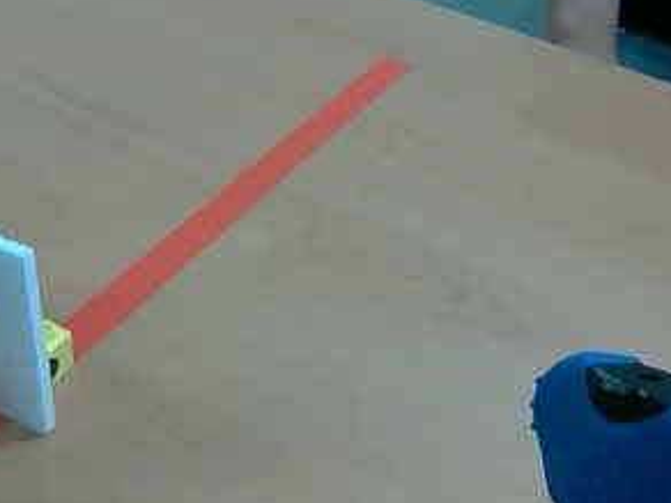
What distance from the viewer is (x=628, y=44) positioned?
83.9 cm

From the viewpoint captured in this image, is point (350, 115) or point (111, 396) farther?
point (350, 115)

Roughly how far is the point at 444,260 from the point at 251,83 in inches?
7.13

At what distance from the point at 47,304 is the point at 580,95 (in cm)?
35.9

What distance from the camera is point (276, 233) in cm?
44.9

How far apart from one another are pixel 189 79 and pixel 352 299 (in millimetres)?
205

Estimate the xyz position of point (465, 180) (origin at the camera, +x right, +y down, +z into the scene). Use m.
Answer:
(0.069, -0.037, 0.502)

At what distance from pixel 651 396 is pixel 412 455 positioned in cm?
26.7

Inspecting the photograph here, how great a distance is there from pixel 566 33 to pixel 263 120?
378mm

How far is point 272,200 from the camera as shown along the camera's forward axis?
18.45 inches

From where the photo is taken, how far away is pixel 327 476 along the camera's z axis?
34.1 cm

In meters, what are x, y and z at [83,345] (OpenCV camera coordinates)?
(-0.108, 0.040, 0.377)

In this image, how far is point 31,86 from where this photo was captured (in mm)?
528

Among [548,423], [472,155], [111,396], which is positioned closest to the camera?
[548,423]

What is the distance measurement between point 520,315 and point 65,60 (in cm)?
31.6

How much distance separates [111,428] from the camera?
1.130 ft

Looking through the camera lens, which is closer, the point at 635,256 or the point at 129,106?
the point at 635,256

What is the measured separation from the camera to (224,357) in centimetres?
38.2

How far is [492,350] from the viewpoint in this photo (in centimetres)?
40.4

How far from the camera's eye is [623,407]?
9.8cm

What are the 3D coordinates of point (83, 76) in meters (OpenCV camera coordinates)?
(-0.151, -0.104, 0.541)

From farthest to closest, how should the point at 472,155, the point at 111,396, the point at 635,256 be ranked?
the point at 472,155
the point at 635,256
the point at 111,396
